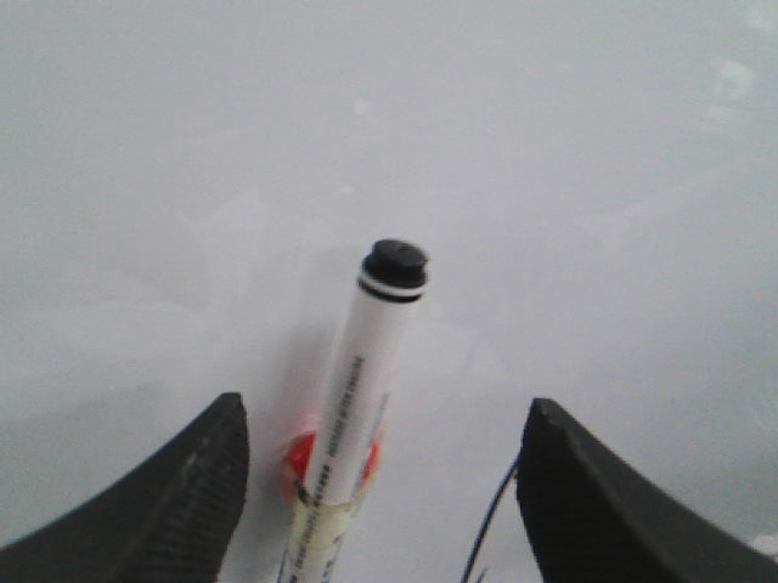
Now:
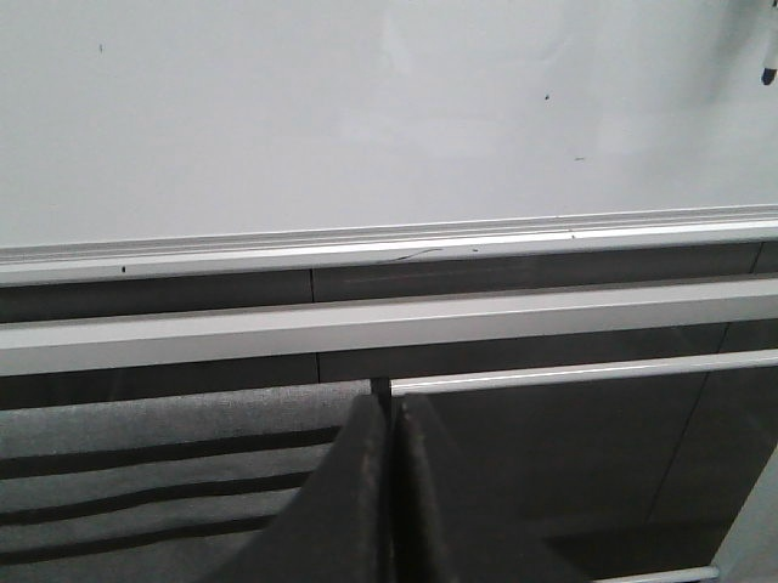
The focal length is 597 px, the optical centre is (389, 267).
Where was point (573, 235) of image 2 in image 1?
out of view
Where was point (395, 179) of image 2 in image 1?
out of view
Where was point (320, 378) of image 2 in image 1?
out of view
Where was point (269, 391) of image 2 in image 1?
out of view
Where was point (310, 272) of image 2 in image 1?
out of view
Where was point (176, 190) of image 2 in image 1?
out of view
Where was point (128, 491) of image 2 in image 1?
out of view
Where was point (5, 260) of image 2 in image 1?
out of view
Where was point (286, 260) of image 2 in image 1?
out of view
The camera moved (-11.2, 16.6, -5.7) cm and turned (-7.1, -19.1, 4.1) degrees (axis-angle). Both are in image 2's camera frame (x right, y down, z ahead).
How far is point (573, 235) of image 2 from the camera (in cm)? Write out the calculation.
Match in image 1: out of view, so can't triangulate
Depth: about 29.6 cm
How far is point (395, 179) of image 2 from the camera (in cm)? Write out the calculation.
Match in image 1: out of view, so can't triangulate
Depth: about 27.1 cm
